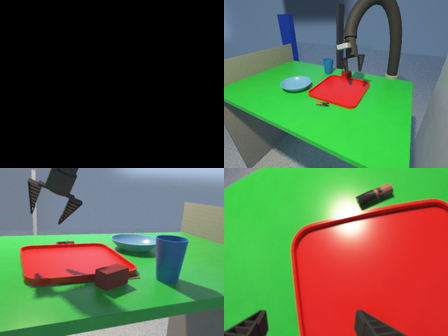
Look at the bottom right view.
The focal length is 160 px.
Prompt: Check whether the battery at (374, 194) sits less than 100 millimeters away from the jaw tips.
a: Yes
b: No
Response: b

